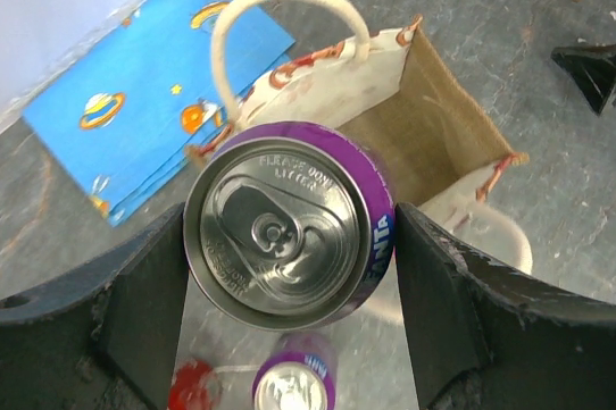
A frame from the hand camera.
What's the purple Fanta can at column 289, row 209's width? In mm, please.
60

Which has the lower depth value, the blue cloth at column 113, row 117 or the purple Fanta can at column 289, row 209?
purple Fanta can

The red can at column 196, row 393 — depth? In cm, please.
37.7

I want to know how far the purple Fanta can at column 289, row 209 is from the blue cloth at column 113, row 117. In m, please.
0.430

